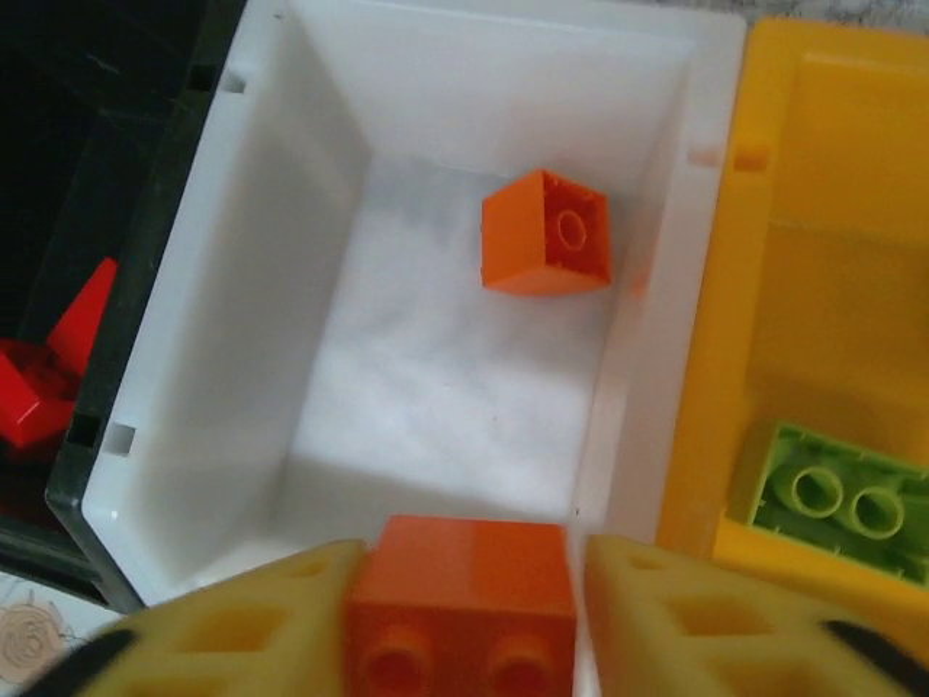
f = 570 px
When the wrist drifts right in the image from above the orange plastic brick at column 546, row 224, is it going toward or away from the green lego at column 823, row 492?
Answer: toward
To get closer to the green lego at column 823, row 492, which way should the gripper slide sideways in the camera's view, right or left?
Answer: right
